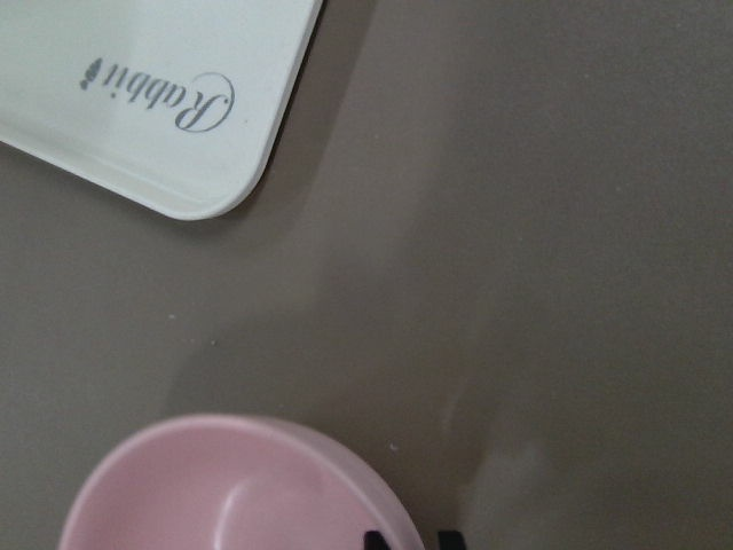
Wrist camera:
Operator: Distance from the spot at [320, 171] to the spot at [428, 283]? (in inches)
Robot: 2.5 in
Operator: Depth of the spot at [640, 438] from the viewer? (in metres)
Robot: 0.170 m
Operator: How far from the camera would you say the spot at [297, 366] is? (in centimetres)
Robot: 21.2 cm
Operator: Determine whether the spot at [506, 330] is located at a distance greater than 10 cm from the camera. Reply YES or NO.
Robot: YES
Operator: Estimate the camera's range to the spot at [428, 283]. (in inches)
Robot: 7.6 in
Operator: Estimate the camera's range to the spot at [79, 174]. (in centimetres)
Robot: 23.8 cm
